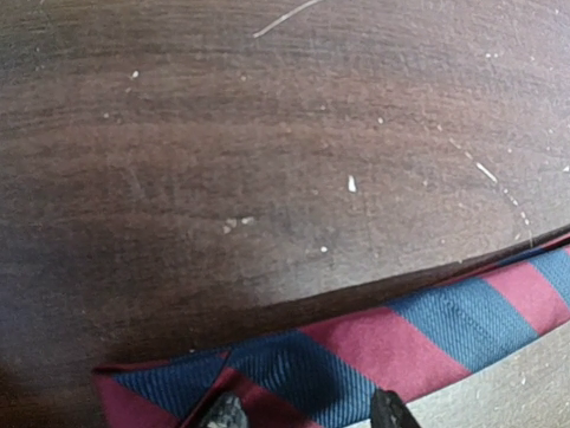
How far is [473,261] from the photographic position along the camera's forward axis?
0.445 ft

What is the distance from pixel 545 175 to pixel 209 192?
0.14 meters

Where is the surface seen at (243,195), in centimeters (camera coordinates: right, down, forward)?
(-1.2, -0.5, 11.0)

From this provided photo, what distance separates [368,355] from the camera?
0.383ft

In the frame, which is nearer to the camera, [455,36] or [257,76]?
[257,76]

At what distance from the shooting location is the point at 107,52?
98 mm

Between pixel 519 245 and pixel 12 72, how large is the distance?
190mm

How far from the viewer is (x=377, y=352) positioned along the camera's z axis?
118 mm

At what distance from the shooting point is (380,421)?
84 mm

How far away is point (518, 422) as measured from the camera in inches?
5.74

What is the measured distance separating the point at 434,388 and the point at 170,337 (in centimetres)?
9.3

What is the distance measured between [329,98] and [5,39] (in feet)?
0.33

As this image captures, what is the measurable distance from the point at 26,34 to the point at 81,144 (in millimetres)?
39

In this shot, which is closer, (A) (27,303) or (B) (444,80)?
(A) (27,303)

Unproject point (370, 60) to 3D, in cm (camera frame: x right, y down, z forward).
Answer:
(2.8, -5.1, 12.4)

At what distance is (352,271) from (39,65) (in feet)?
0.36

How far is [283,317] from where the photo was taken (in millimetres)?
112

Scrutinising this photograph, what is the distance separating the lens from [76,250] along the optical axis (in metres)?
0.10

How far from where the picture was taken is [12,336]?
0.289 feet

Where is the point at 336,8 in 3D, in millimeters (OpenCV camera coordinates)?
(17, -69, 120)
